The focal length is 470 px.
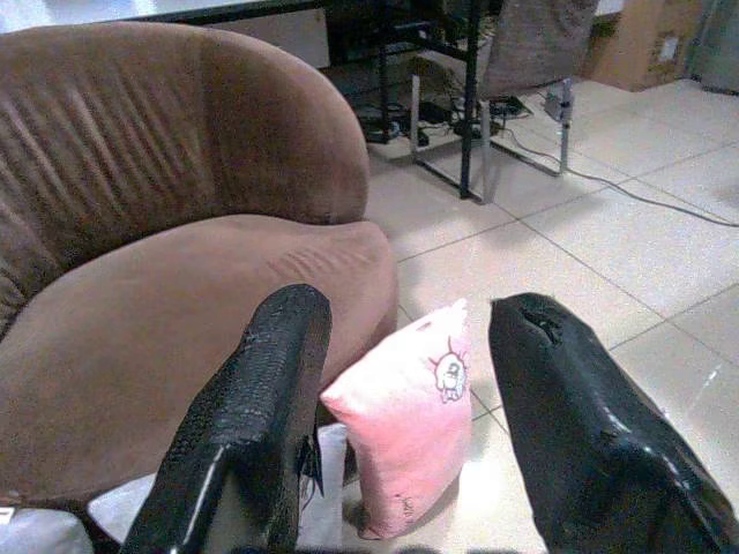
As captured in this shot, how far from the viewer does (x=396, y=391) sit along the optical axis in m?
0.644

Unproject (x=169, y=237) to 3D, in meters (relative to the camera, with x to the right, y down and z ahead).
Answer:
(-0.383, -0.076, 0.895)

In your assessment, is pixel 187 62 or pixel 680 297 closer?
pixel 187 62

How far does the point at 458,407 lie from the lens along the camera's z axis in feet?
2.362

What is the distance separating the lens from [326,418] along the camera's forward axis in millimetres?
638

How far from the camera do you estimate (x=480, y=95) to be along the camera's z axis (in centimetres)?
139.8

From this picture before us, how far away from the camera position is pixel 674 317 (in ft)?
3.741

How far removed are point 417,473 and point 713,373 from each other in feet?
2.424

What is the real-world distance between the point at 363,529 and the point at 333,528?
0.829 ft

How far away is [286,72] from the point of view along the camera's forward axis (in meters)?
0.846

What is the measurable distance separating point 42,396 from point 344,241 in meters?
0.498

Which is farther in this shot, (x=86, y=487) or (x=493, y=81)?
(x=493, y=81)

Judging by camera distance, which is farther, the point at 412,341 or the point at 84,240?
the point at 84,240

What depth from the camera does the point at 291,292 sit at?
3.80 inches

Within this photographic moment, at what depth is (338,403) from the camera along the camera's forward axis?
1.992ft

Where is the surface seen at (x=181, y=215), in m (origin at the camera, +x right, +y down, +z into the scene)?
(-0.375, -0.123, 0.934)

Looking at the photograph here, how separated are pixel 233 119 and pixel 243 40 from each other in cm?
15.1

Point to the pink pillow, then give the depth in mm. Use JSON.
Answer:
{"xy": [404, 426], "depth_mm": 655}
